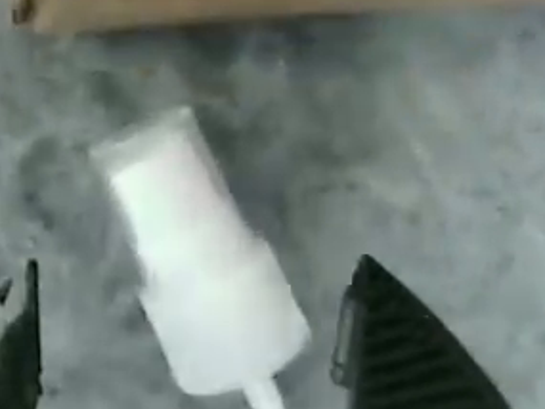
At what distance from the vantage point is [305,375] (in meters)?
0.161

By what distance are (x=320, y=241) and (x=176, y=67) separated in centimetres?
4.0

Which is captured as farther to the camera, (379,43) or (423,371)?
(379,43)

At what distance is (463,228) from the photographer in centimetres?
16.3

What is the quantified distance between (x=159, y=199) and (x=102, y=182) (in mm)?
13

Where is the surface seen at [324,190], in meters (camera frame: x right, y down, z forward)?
(0.009, -0.003, 0.156)

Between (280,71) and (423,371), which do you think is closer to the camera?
(423,371)

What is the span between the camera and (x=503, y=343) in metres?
0.168

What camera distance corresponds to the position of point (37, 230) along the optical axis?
142 mm

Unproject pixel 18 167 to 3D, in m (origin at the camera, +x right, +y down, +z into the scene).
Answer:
(-0.042, -0.006, 0.140)

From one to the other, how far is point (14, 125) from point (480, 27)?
0.083 m

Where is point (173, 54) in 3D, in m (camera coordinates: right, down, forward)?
(-0.017, -0.026, 0.146)

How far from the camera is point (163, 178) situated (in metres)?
0.137

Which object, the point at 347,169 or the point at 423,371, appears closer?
the point at 423,371

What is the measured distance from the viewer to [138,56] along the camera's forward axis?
14.4 cm

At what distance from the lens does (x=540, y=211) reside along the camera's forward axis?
0.166 meters

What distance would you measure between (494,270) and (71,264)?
0.077m

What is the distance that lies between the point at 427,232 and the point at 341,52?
36 millimetres

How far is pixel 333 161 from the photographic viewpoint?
15.6 centimetres

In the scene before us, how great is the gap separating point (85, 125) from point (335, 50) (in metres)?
0.046

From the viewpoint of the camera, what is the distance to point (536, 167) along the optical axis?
0.540ft
